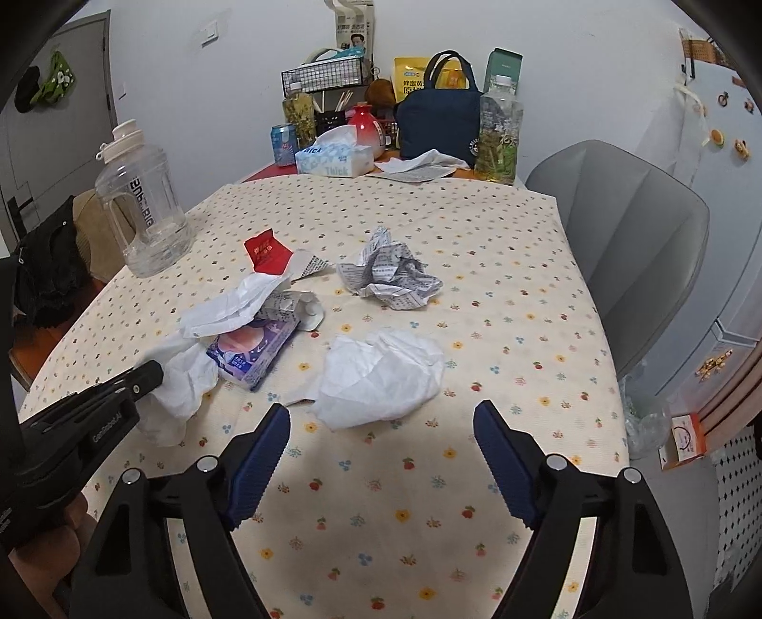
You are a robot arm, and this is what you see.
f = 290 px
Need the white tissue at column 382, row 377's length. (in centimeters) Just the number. 10.1
